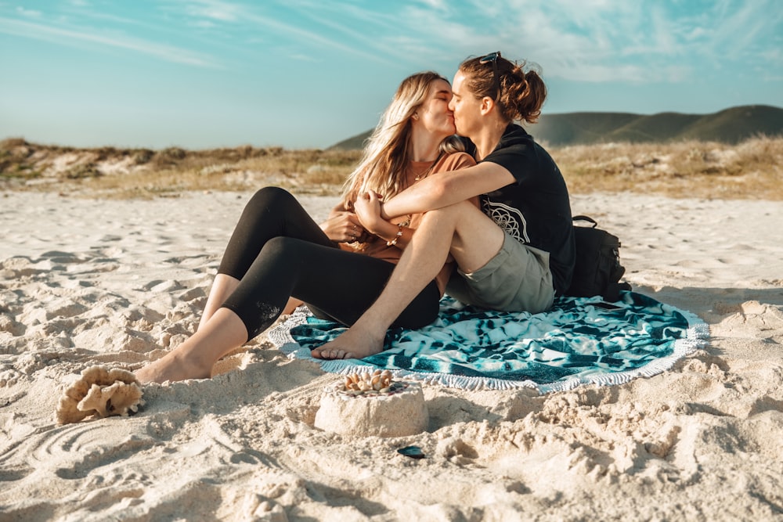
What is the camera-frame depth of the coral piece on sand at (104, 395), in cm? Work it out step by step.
Edge pixels: (56, 407), (143, 394)
Actual size parallel to the image plane ≈ 30.1 cm
Size in pixels = √((143 − 56)² + (407 − 394)²) = 88 px
Focal length ≈ 680 px
Depth = focal length × actual size ÷ size in pixels = 680 × 30.1 ÷ 88 = 232.6 cm
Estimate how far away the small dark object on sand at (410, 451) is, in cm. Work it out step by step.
Edge pixels: (397, 449), (425, 455)
Actual size parallel to the image plane ≈ 8.6 cm
Size in pixels = √((425 − 397)² + (455 − 449)²) = 29 px
Depth = focal length × actual size ÷ size in pixels = 680 × 8.6 ÷ 29 = 201.7 cm
